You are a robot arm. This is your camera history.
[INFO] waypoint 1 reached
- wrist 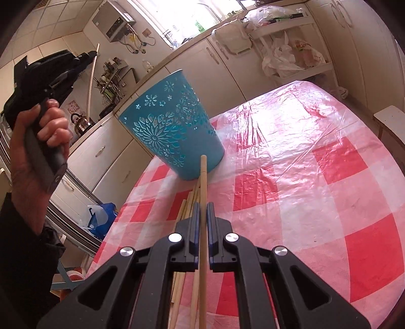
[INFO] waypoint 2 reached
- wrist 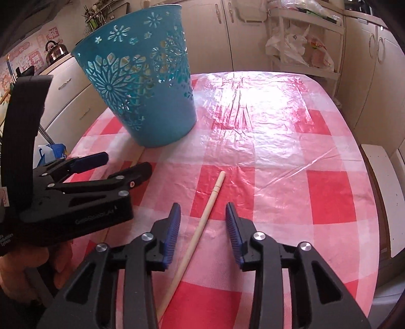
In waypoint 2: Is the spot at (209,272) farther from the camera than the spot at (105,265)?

yep

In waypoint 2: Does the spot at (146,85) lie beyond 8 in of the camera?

nope

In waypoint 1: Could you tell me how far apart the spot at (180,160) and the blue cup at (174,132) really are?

Measured in 3D, the distance from the spot at (180,160) to the blue cup at (174,132) is 2.0 in.

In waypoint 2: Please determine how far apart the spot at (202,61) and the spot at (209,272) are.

The segment joining the spot at (202,61) and the spot at (209,272) has a length of 43.8 in.

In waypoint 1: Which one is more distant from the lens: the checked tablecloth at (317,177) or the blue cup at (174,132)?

Of the checked tablecloth at (317,177) and the blue cup at (174,132), the one with the larger depth is the blue cup.

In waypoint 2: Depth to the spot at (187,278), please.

Along the camera's viewing axis, the spot at (187,278) is 4.0 in out.

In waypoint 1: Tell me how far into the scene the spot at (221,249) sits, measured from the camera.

From the lens, the spot at (221,249) is about 2.8 in away.

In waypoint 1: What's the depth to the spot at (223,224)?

Seen from the camera, the spot at (223,224) lies at a depth of 3.7 in.

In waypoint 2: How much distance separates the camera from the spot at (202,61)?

Seen from the camera, the spot at (202,61) lies at a depth of 34.2 in.

